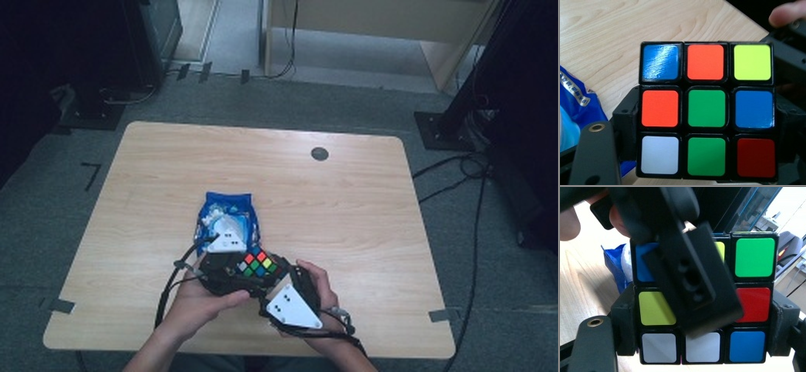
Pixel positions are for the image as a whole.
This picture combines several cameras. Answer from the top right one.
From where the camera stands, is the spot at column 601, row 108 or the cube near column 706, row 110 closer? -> cube near column 706, row 110
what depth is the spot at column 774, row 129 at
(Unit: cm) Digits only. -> 6.6
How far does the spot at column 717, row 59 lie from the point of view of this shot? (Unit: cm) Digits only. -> 7.2
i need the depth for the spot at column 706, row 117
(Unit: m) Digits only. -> 0.070
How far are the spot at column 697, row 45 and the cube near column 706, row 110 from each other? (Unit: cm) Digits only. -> 2.9
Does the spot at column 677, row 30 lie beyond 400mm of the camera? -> no
